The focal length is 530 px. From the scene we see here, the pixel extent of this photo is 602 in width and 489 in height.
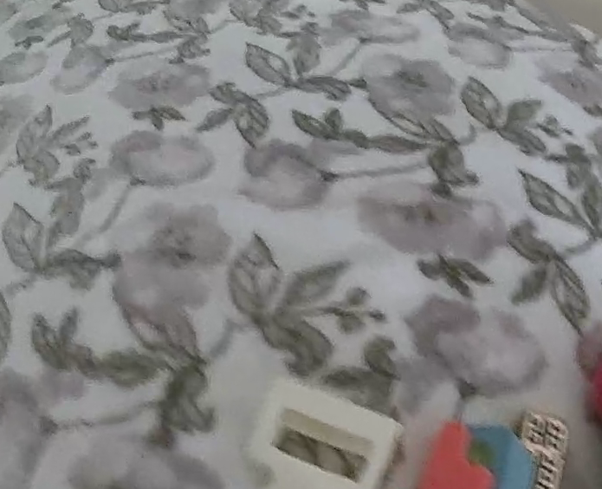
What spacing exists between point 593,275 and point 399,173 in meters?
0.12

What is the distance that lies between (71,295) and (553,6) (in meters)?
0.46

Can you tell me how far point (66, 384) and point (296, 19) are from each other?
30.8 centimetres

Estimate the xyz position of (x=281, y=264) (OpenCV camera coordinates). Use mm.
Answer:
(-9, 10, 258)

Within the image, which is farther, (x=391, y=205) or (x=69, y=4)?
(x=69, y=4)

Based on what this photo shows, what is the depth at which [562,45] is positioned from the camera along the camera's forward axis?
0.38 metres

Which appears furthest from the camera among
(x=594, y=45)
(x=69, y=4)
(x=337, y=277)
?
(x=69, y=4)

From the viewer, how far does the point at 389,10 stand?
40.0 cm

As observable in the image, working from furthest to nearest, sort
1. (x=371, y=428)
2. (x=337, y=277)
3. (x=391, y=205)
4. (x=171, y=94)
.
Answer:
(x=171, y=94) > (x=391, y=205) > (x=337, y=277) > (x=371, y=428)

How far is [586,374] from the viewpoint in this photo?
218 millimetres

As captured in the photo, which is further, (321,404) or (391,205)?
(391,205)

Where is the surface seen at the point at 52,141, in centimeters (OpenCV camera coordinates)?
(-16.6, -7.6, 32.9)

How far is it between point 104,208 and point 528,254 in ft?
0.75

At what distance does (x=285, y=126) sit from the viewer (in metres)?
0.32

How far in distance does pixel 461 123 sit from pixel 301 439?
0.720 feet

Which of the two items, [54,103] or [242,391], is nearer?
[242,391]

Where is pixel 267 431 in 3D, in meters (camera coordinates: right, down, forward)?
(-0.013, 0.068, 0.188)

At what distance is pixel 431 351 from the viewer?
0.23m

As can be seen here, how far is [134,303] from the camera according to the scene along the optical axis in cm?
25.0

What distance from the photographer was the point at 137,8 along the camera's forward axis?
1.404 ft

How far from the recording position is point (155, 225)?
0.910 feet

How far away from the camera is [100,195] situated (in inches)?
11.59

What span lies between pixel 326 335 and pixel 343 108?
0.15m
